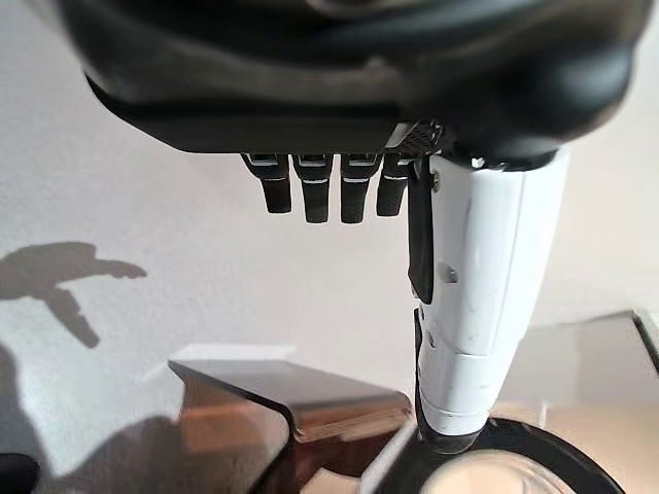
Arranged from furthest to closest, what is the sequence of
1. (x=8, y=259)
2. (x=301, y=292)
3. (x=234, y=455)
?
(x=301, y=292) → (x=234, y=455) → (x=8, y=259)

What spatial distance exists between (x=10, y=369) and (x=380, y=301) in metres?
1.024

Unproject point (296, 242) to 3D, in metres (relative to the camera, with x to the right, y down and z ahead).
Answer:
(-0.129, 0.004, 0.991)

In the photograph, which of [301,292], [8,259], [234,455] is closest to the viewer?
[8,259]

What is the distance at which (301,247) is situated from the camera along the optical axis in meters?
1.001

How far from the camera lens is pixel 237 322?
2.504 feet

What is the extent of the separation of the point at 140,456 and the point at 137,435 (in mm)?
34

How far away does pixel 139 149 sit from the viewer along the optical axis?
697 millimetres

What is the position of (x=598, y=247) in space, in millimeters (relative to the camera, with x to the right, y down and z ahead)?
(1260, 31, 1625)

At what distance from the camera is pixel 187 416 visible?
24.73 inches

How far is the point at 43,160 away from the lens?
559 mm

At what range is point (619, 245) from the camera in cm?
161.1

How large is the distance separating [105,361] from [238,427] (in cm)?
29.8

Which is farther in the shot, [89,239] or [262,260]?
[262,260]

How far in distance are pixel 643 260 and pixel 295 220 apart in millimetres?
1739

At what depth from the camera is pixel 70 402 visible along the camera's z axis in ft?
1.651

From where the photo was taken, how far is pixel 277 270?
90.4 cm

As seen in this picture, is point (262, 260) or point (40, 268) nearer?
point (40, 268)

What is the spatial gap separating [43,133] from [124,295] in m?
0.308

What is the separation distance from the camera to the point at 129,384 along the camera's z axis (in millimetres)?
569

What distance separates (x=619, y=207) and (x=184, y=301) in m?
1.847

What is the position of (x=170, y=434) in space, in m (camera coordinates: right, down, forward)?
(-0.303, 0.348, 0.598)
